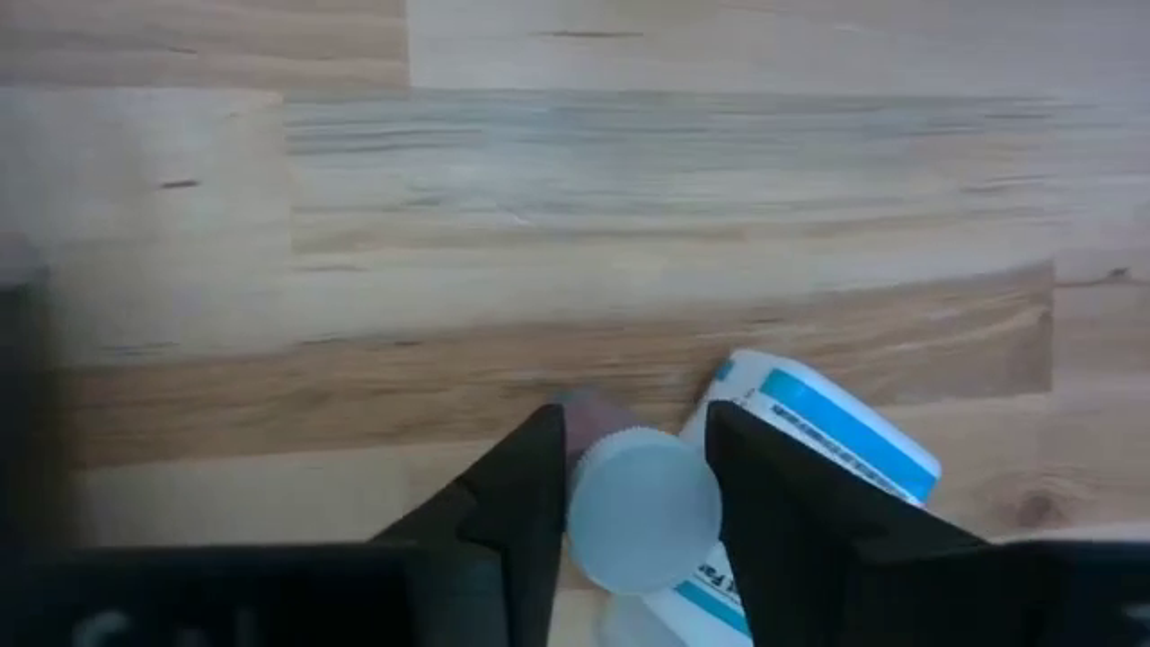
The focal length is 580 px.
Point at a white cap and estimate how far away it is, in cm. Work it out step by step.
Pixel: (644, 505)
Endpoints: (645, 428), (645, 592)
Size in the image = 592 - 428 = 164 px
Physical size ≈ 2.6 cm
Depth = focal length × physical size / size in the image = 580 × 2.6 / 164 = 9.2 cm
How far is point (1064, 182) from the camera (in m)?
0.172
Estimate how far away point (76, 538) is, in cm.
13.8
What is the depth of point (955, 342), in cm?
17.1
